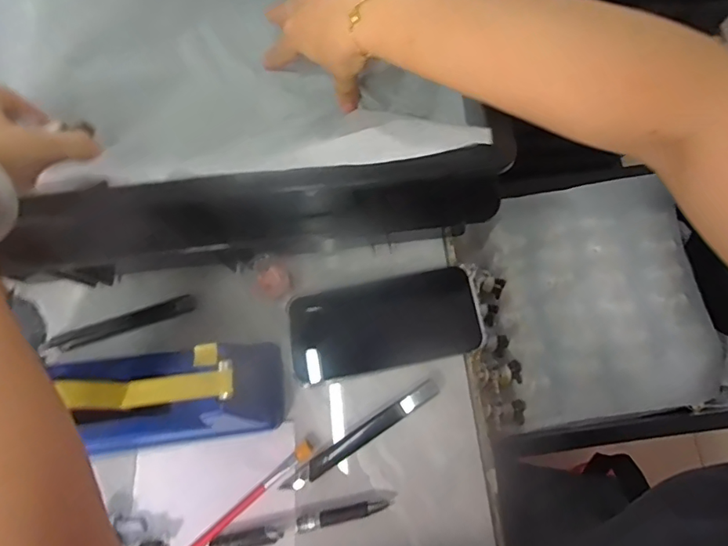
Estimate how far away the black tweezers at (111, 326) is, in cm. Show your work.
Edges: (45, 348), (195, 301)
True size across the line of sight: about 14.1 cm
Apparent size = sqrt((195 - 45)^2 + (348 - 301)^2) = 157 px
Focal length: about 500 px
Distance from the camera = focal length * true size / apparent size = 500 * 14.1 / 157 = 44.9 cm
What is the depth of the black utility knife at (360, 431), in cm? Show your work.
Edges: (282, 488), (436, 383)
True size across the line of sight: about 15.3 cm
Apparent size = sqrt((436 - 282)^2 + (488 - 383)^2) = 186 px
Distance from the camera = focal length * true size / apparent size = 500 * 15.3 / 186 = 41.1 cm
